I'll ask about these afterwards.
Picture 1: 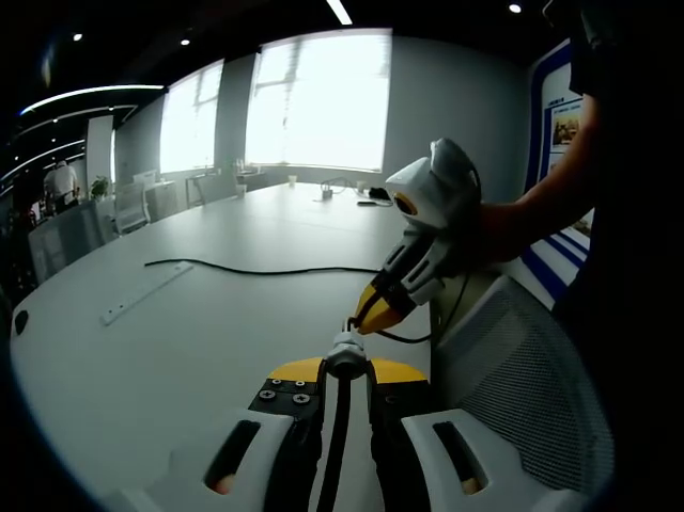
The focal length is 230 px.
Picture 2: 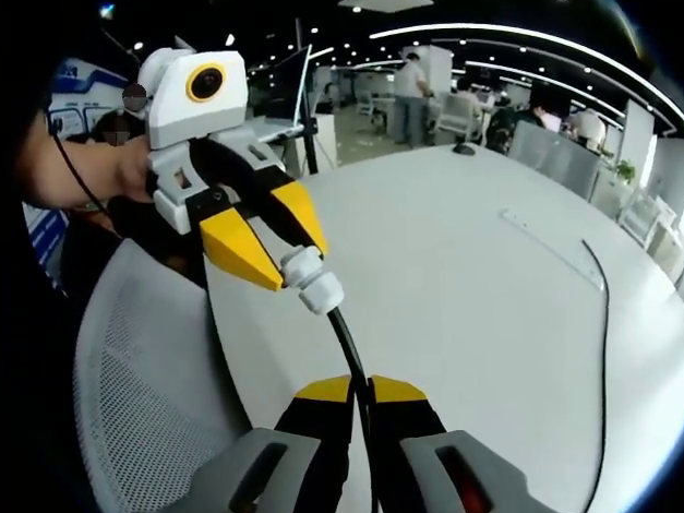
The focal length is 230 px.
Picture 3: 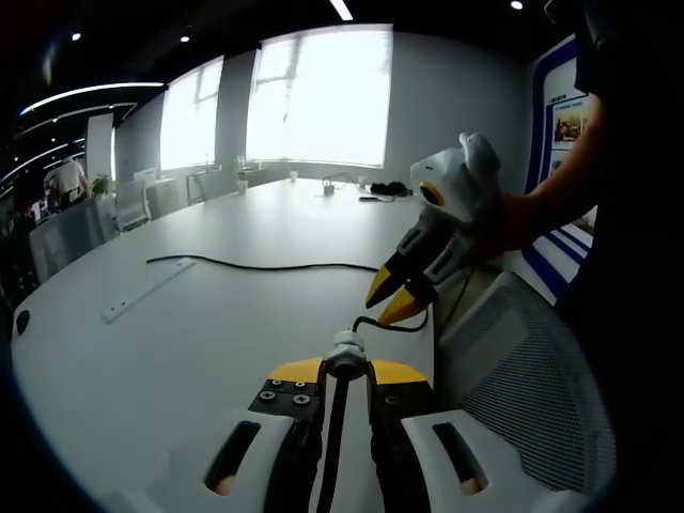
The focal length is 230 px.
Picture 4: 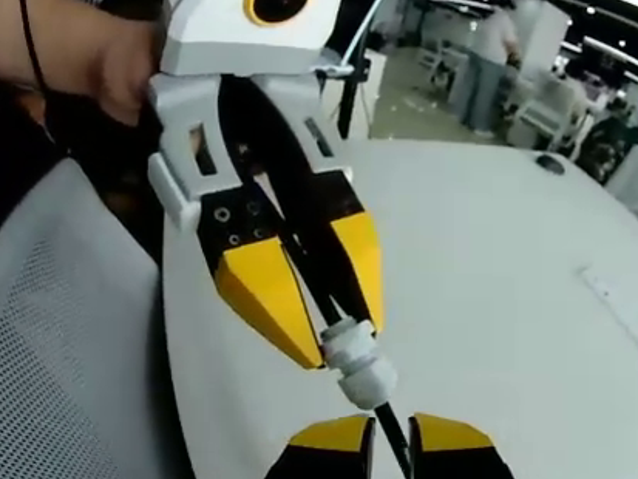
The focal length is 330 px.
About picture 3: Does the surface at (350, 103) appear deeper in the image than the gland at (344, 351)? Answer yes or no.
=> yes
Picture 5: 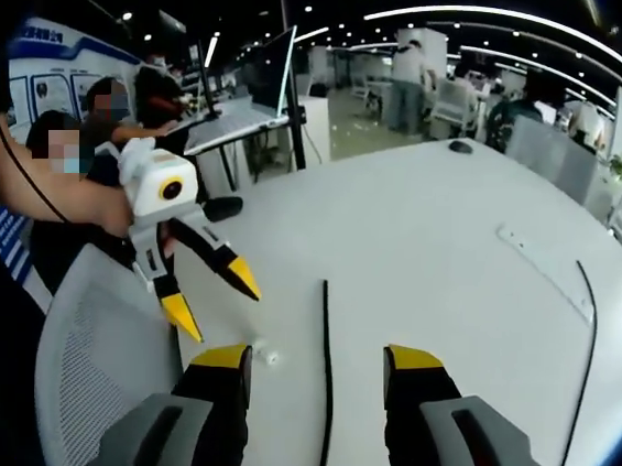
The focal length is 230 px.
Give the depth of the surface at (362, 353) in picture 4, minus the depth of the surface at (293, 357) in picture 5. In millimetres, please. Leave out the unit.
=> -135
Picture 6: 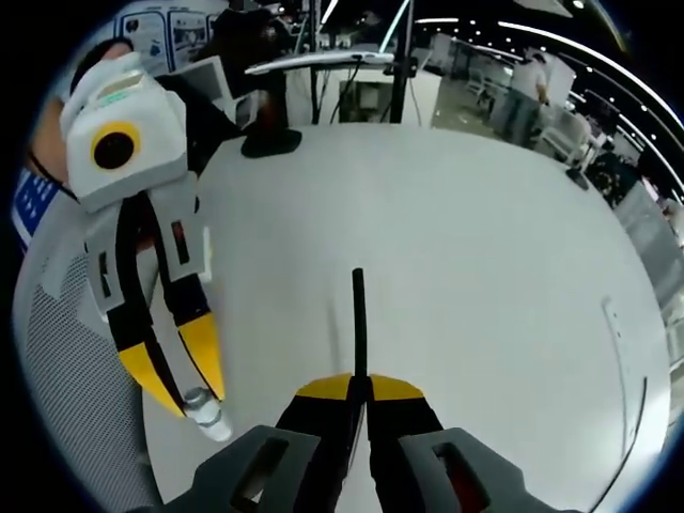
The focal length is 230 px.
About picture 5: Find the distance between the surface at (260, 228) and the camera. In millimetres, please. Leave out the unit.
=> 431
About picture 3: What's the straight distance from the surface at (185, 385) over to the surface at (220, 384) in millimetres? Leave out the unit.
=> 55
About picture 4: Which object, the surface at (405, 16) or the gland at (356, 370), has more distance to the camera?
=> surface at (405, 16)
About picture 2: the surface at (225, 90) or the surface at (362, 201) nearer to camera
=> surface at (225, 90)
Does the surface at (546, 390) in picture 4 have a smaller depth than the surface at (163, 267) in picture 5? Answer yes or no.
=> no
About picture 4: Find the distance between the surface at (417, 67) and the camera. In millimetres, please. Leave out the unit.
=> 4194
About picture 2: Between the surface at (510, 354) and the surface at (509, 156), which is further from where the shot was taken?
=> surface at (509, 156)
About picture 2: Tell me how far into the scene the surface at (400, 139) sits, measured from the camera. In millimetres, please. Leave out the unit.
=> 3142
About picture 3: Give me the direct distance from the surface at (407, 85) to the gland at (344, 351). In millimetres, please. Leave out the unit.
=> 2497
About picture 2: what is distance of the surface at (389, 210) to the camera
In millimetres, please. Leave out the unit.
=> 454
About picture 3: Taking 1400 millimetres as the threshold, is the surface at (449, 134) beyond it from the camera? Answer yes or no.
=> yes
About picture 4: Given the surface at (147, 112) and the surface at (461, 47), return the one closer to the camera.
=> surface at (147, 112)
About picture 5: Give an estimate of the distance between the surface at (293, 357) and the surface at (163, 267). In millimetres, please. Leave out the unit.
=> 171
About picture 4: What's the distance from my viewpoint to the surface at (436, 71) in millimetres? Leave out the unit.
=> 3922
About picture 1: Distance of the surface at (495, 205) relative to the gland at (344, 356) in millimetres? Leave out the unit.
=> 207
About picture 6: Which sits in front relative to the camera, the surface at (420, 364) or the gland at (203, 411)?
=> gland at (203, 411)
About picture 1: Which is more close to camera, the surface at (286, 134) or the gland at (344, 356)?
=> gland at (344, 356)
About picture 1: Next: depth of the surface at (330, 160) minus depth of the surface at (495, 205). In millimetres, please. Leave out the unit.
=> 2239
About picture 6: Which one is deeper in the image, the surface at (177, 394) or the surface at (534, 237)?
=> surface at (534, 237)
